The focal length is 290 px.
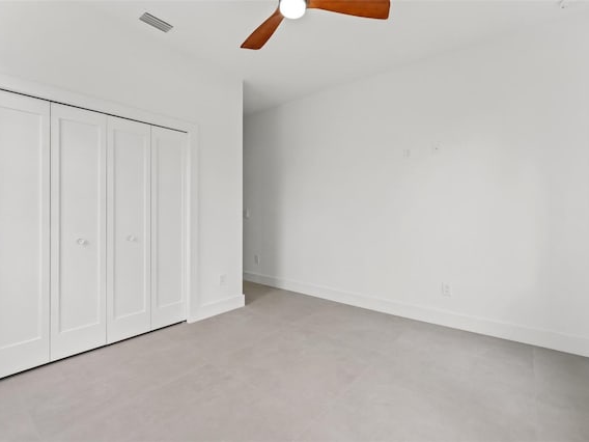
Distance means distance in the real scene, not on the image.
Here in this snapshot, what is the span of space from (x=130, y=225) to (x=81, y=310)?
2.55 feet

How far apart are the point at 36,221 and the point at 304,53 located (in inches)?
110

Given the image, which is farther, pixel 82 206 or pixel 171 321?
pixel 171 321

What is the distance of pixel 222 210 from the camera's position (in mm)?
3418

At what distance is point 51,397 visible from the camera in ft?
6.05

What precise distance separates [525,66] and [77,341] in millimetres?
4445

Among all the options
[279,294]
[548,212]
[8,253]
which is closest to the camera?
[8,253]

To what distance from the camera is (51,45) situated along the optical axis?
2211mm

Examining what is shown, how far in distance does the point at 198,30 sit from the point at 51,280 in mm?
2425

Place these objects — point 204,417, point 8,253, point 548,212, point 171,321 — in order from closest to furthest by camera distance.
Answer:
point 204,417 < point 8,253 < point 548,212 < point 171,321

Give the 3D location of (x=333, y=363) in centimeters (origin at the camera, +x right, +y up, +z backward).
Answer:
(31, -110, -223)

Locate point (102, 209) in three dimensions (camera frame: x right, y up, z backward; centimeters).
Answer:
(-161, 10, -250)

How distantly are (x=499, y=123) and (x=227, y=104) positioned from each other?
9.36 feet

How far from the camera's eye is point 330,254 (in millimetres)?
3957

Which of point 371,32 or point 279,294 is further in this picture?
point 279,294

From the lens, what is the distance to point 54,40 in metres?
2.22

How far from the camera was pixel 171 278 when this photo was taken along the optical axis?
3.01 metres

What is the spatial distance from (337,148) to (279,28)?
1.62 metres

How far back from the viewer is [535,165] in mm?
2486

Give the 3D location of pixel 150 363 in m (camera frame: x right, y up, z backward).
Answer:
(-1.09, -1.08, -2.25)

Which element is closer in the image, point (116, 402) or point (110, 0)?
point (116, 402)

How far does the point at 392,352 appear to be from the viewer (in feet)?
7.91

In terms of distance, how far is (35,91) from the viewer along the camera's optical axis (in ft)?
7.05
